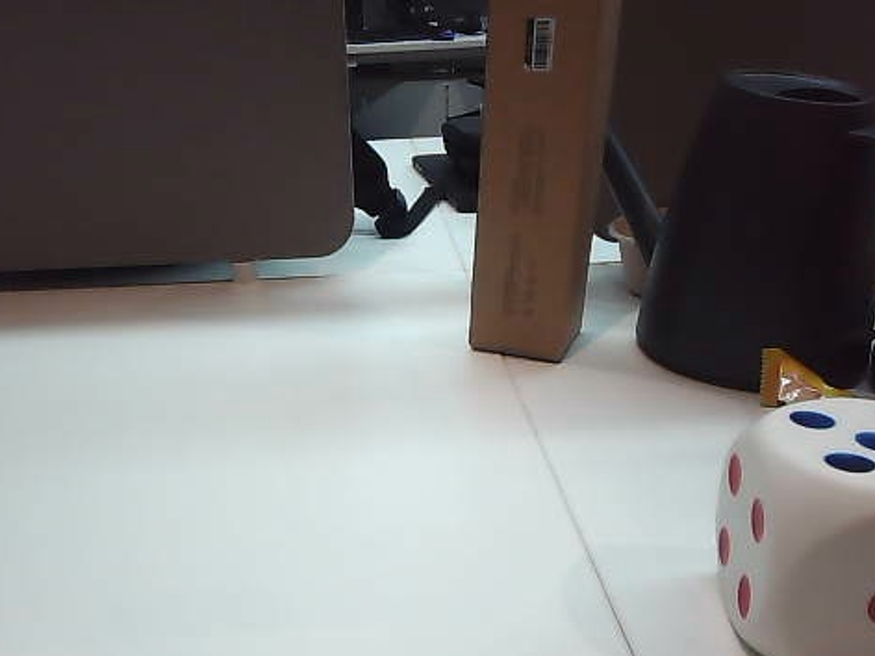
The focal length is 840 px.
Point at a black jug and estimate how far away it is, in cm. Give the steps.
Pixel: (759, 223)
Endpoints: (778, 73), (778, 347)
Span in pixels = 347 - 73 = 274 px
Physical span ≈ 17.4 cm
Distance = focal length × physical span / span in pixels = 840 × 17.4 / 274 = 53.3 cm
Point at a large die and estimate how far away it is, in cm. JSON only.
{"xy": [851, 538], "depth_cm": 27.9}
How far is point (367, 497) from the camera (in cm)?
44.0
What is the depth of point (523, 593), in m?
0.365
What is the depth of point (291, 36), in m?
0.668
